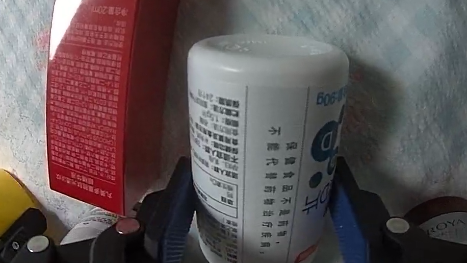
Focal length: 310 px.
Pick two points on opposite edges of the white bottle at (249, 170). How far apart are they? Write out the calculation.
Real span ≈ 4.6 cm
Opposite edges: (192, 166), (332, 176)
Apparent span = √((332 − 192)² + (176 − 166)²) = 140 px
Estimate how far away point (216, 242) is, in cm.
10.4
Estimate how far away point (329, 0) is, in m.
0.152
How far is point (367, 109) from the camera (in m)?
0.156
